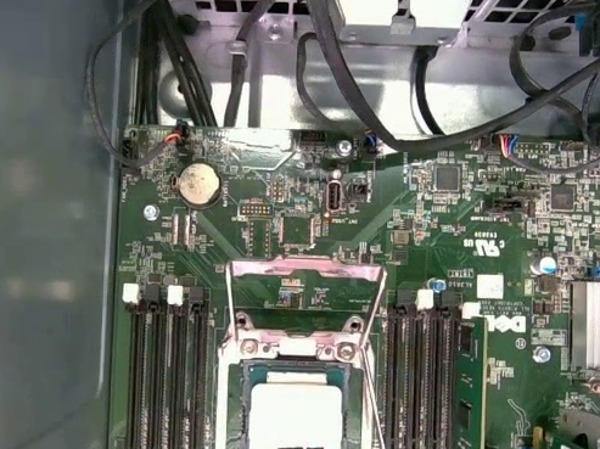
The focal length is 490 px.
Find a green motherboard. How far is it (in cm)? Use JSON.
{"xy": [456, 253], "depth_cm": 23.8}
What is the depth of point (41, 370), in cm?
17.2
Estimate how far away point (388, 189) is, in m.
0.239
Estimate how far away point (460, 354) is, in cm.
22.5
